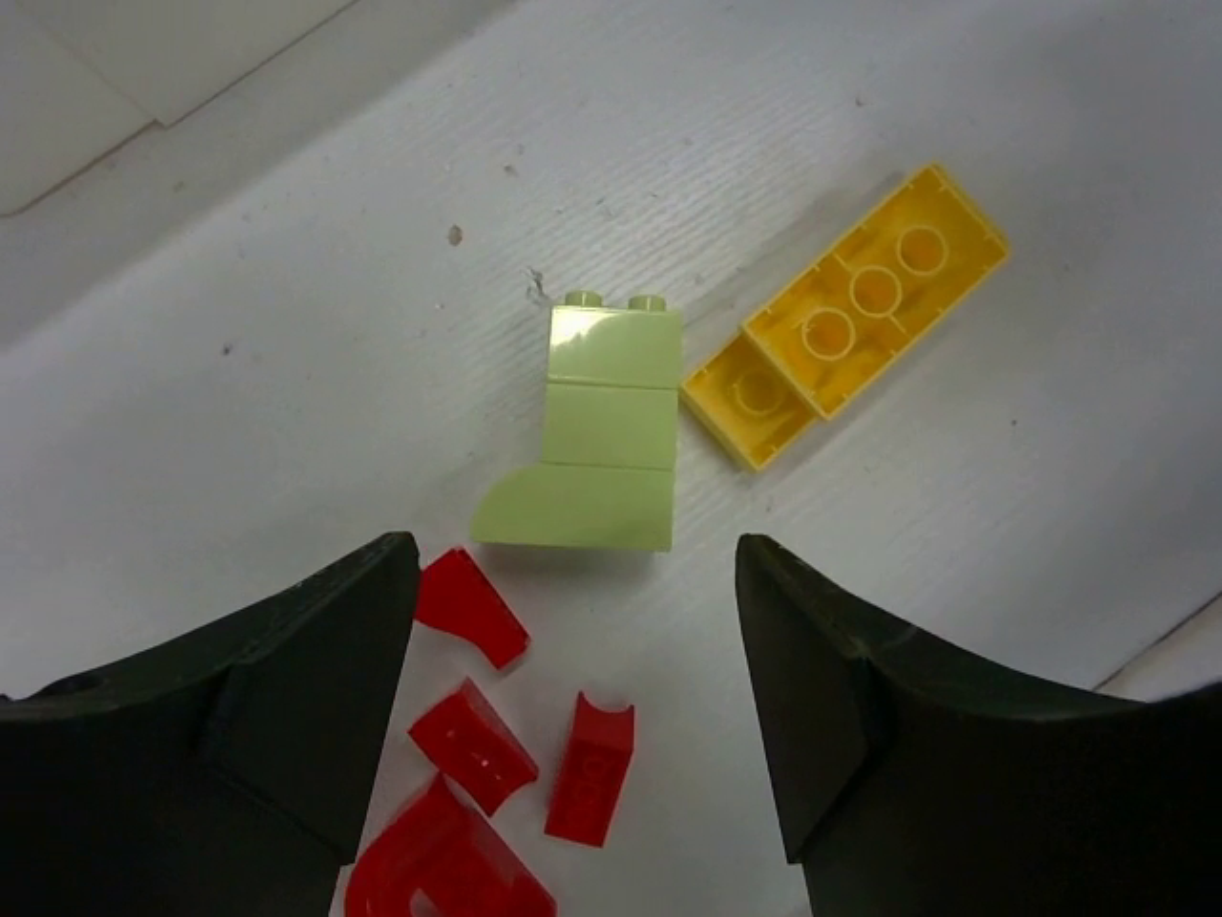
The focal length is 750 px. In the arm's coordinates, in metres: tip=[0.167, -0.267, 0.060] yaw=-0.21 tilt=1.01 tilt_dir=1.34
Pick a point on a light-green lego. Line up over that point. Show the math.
Light-green lego: at (600, 491)
Where the gripper would land: (586, 552)
Error right in the picture ≈ 0.003 m
Error up in the picture ≈ 0.013 m
Picture right, in the arm's axes = (cos(yaw), sin(yaw)) = (cos(-0.21), sin(-0.21)) = (0.978, -0.208)
Picture up, in the arm's axes = (-sin(yaw), cos(yaw)) = (0.208, 0.978)
Move = error right * picture right + error up * picture up = 0.003 * (0.978, -0.208) + 0.013 * (0.208, 0.978) = (0.006, 0.012) m
Target = tip + move = (0.167, -0.267) + (0.006, 0.012) = (0.173, -0.255) m
Distance to move = sqrt(0.006^2 + 0.012^2) = 0.013 m
Already lined up (within 0.02 m)? 0.013 < 0.02, so yes
